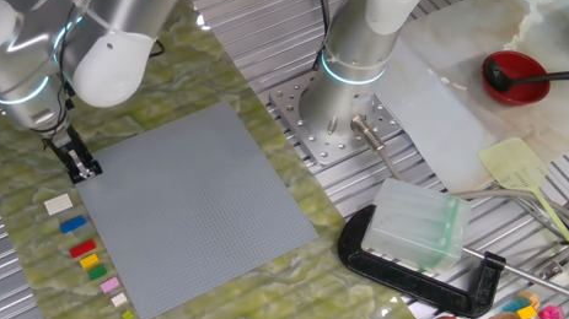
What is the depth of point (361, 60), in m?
1.028
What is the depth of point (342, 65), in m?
1.054
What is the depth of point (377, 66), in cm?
105.4
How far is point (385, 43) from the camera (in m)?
0.999
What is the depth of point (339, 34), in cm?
101.3
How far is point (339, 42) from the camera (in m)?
1.022
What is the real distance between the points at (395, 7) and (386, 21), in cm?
3.0
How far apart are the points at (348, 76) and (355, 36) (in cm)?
9.7
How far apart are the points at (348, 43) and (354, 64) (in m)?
0.046
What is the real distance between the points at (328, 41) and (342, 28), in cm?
5.7
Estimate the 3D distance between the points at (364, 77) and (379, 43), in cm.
8.8
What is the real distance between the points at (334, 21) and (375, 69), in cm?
11.8
